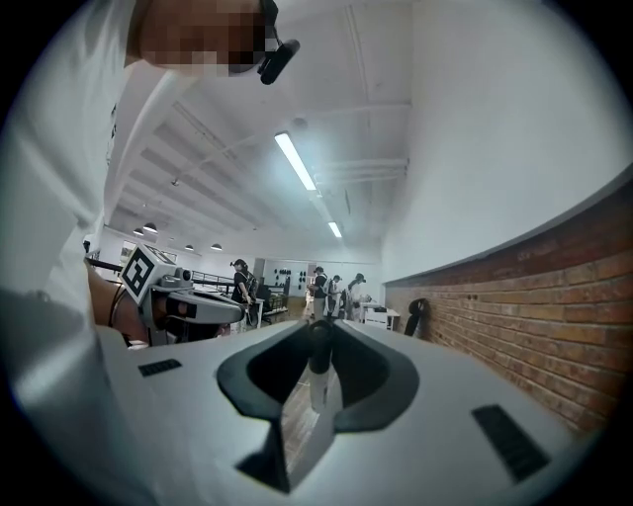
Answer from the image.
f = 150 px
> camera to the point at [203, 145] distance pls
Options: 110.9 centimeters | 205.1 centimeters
205.1 centimeters
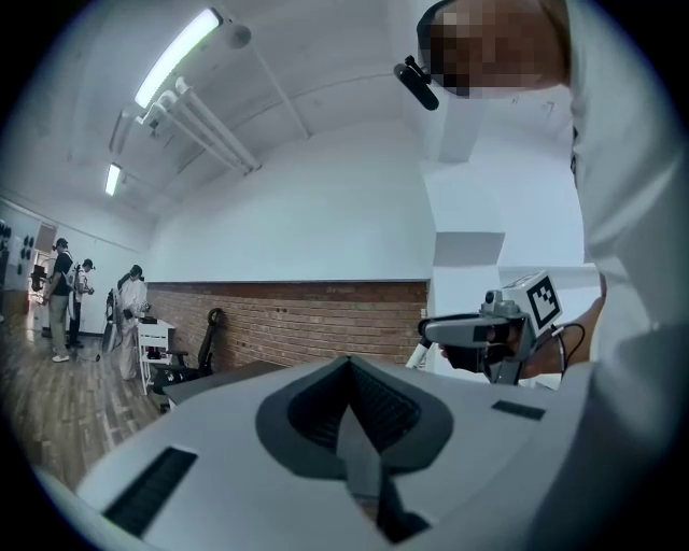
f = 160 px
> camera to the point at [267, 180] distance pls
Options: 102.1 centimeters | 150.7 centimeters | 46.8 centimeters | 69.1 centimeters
150.7 centimeters
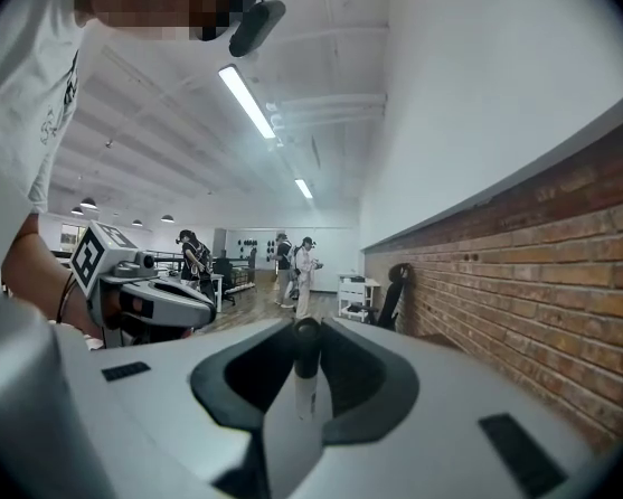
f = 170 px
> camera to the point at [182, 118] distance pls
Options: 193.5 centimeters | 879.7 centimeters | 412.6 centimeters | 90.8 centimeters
193.5 centimeters
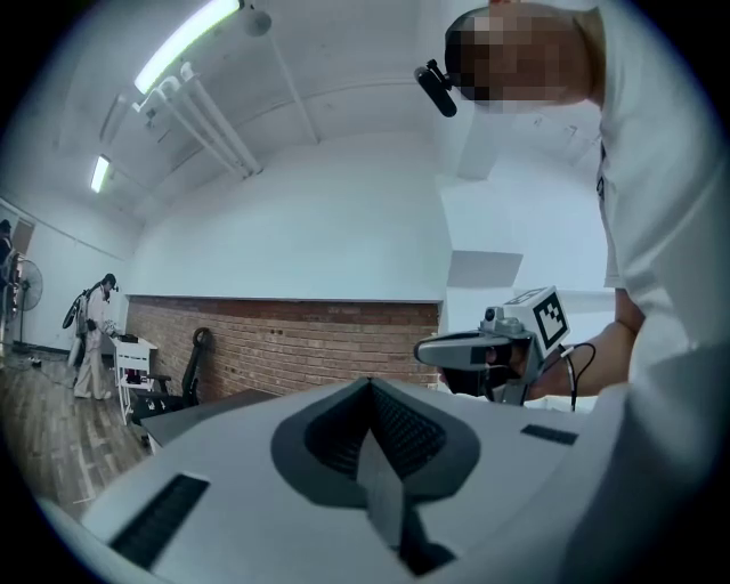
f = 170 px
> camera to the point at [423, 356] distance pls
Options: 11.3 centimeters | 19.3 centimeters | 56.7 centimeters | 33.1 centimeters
19.3 centimeters
